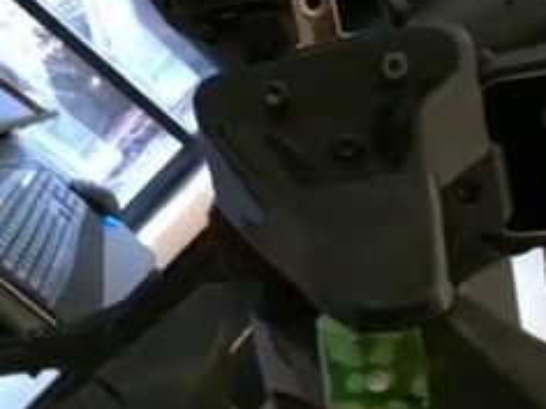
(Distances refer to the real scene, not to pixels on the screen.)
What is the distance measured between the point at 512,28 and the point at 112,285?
3.823 ft

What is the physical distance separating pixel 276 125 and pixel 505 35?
10.7cm

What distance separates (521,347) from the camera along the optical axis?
85 millimetres

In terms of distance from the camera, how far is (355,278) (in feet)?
0.399

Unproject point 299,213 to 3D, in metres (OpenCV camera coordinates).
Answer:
(0.005, 0.002, 0.134)

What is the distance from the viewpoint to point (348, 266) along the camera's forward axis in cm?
12.4

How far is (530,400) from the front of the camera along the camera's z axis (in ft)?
0.239

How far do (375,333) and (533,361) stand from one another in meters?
0.040

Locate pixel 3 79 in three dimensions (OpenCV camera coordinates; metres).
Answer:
(-0.508, -0.235, 1.386)

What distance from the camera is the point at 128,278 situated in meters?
1.418

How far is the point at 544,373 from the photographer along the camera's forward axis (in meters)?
0.079

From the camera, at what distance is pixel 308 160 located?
0.143 m

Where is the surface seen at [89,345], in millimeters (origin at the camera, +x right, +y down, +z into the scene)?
(-144, 110, 582)

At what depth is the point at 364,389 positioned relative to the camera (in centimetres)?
12.0

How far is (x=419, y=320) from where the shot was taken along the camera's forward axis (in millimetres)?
116
